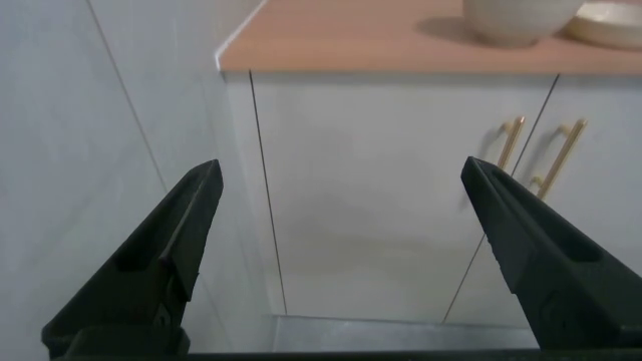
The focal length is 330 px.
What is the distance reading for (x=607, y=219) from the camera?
0.558 metres

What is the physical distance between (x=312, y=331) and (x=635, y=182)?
0.753m

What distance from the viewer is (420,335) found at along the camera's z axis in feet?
2.865

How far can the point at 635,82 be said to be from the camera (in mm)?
401

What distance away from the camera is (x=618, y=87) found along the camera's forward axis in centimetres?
40.5

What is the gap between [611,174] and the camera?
0.498m

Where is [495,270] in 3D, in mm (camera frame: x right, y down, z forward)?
(358, 179, 661)

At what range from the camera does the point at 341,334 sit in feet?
2.857

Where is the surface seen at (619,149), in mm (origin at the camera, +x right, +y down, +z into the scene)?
(437, -48, 469)

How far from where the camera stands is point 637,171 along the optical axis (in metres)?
0.493

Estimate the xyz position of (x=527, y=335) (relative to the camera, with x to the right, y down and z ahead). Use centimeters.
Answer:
(56.2, 41.5, 87.0)

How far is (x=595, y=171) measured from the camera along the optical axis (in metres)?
0.495

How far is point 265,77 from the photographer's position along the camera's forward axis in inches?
15.49
